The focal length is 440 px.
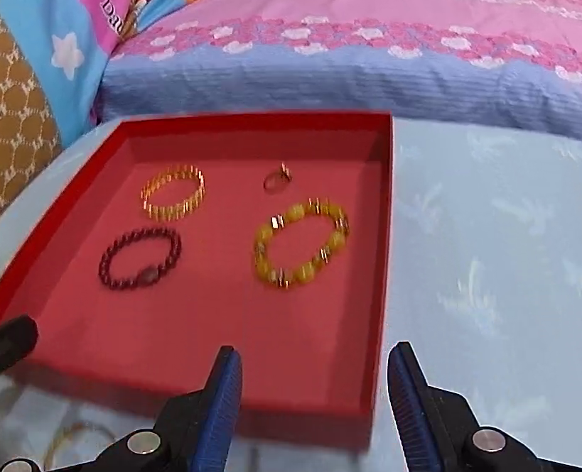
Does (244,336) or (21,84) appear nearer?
(244,336)

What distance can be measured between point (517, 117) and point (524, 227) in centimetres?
17.5

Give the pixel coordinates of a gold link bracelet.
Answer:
(171,192)

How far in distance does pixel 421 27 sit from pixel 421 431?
543 millimetres

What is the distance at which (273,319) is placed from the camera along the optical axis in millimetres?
258

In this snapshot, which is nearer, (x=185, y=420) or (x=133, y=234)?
(x=185, y=420)

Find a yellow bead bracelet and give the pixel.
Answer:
[302,240]

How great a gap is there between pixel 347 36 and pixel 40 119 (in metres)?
0.370

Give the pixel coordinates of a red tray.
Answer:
(377,269)

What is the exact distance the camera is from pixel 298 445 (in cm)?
20.1

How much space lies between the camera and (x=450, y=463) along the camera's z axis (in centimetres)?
7.0

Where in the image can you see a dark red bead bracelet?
(138,256)

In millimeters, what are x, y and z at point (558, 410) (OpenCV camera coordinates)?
(141, 92, 189)

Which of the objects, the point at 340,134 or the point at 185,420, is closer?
the point at 185,420

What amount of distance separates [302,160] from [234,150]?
0.195 ft

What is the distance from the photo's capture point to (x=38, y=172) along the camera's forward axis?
43.7cm

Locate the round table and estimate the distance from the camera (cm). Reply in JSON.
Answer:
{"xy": [560, 270], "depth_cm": 25.4}

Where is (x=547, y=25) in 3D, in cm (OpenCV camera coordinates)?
(37.5, -31.8, 51.9)

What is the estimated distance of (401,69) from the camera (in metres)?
0.422

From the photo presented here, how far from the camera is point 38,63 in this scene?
0.409 metres

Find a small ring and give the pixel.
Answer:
(277, 179)

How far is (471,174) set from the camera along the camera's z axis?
1.093 feet

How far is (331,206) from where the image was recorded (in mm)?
316
